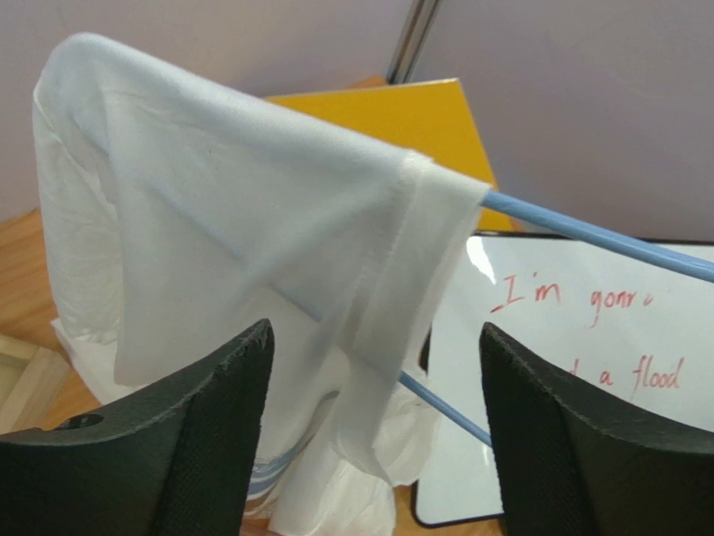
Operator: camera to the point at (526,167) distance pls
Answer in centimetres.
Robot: around 73.5 centimetres
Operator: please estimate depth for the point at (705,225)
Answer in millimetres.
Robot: around 570 millimetres
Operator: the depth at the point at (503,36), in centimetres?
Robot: around 65.8 centimetres
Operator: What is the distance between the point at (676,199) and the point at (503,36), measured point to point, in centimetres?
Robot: around 31.5 centimetres
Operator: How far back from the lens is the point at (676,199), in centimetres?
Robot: around 58.2 centimetres
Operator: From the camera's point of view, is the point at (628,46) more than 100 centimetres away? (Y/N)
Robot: N
